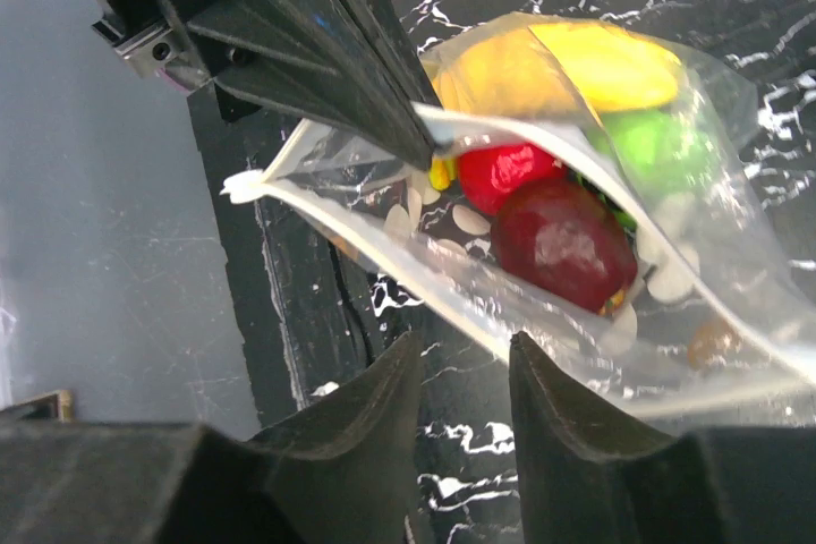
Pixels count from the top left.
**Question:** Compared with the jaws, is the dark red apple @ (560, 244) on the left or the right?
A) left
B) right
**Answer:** B

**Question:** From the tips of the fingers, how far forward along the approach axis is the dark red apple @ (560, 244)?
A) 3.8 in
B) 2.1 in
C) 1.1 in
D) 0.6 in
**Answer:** A

